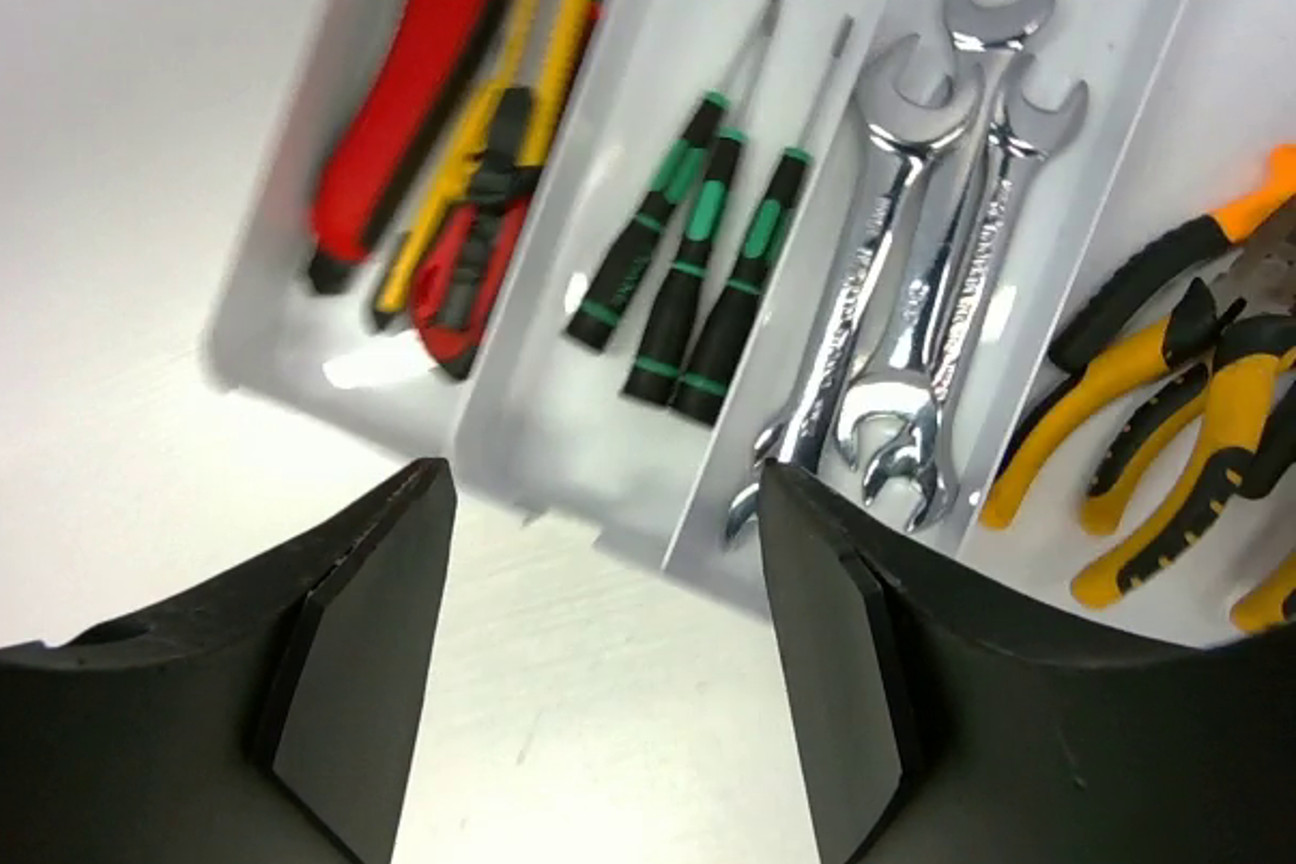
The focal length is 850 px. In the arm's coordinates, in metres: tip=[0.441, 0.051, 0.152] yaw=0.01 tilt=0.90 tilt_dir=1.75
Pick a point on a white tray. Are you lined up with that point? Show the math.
White tray: pixel (566, 439)
Where the gripper would land if lowered straight down: (699, 430)
Gap right in the image ≈ -0.048 m
Gap up in the image ≈ -0.004 m
Image right, in the arm's axes = (cos(yaw), sin(yaw)) = (cos(0.01), sin(0.01)) = (1.000, 0.010)
Image up, in the arm's axes = (-sin(yaw), cos(yaw)) = (-0.010, 1.000)
Move = gap right * image right + gap up * image up = -0.048 * (1.000, 0.010) + (-0.004) * (-0.010, 1.000) = (-0.048, -0.004) m
Target = tip + move = (0.441, 0.051) + (-0.048, -0.004) = (0.393, 0.047) m
Distance to move = sqrt((-0.048)^2 + (-0.004)^2) = 0.048 m
Lined up (within 0.02 m)? 0.048 >= 0.02, so no
